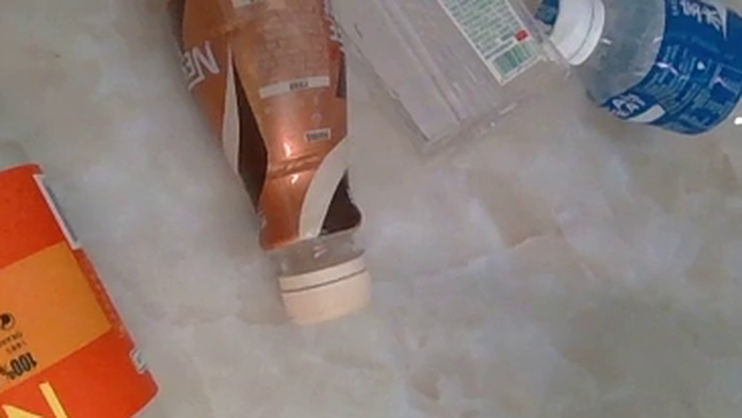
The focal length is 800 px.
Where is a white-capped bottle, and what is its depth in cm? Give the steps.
Position in the image: (665, 57)
Opposite edges: (690, 133), (718, 2)
Span in the image = sqrt((718 - 690)^2 + (133 - 2)^2) = 134 px
True span ≈ 6.0 cm
Depth = focal length * true span / span in the image = 800 * 6.0 / 134 = 35.8 cm
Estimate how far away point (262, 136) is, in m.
0.267
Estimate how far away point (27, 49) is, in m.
0.285
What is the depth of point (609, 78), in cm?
36.5
